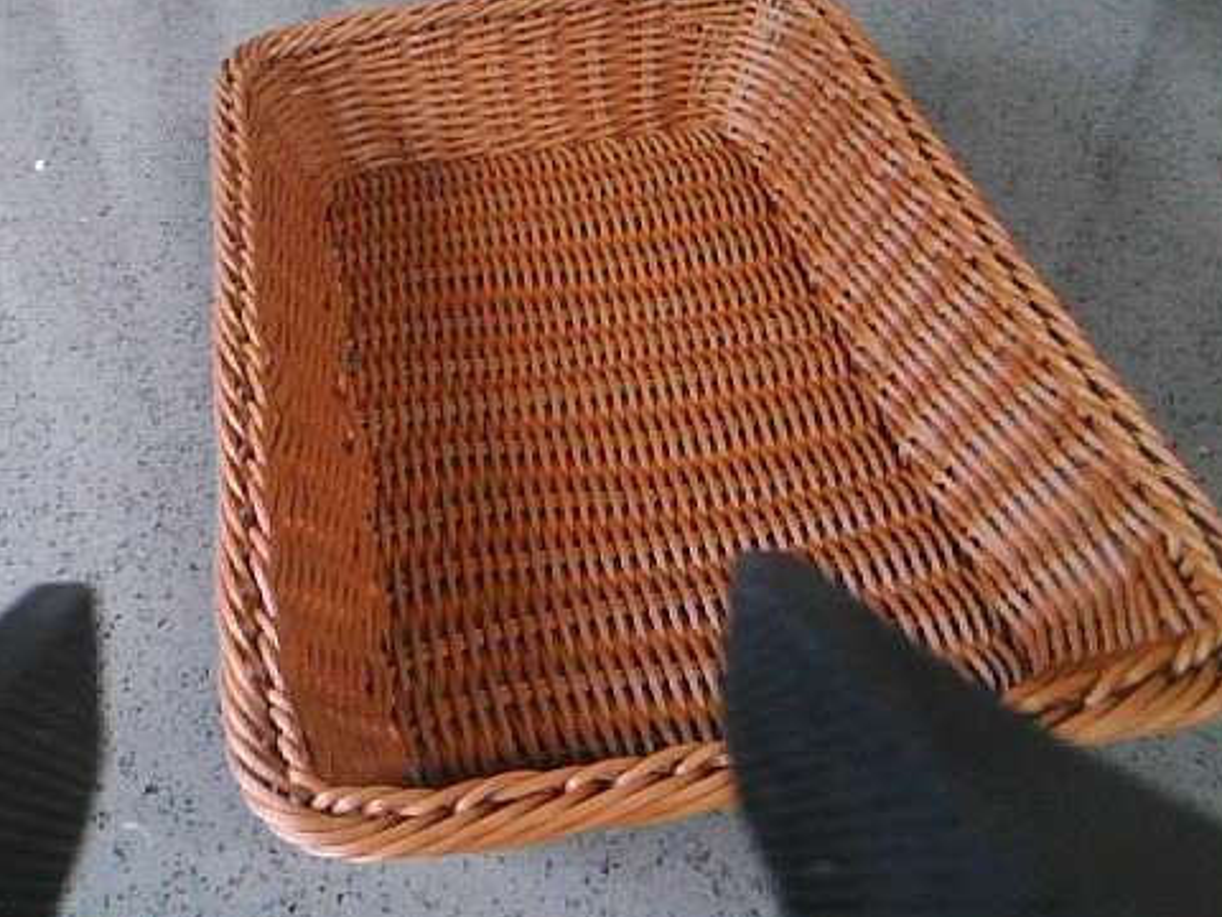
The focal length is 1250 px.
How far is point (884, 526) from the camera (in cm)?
36.8
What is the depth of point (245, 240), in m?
0.41
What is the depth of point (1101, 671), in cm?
28.1
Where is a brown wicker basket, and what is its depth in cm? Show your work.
Pixel: (304, 436)
Endpoints: (223, 457), (1083, 339)
Apparent span = √((1083 - 223)² + (457 - 339)²) = 868 px
Physical span ≈ 23.8 cm
Depth = focal length × physical span / apparent span = 1250 × 23.8 / 868 = 34.3 cm
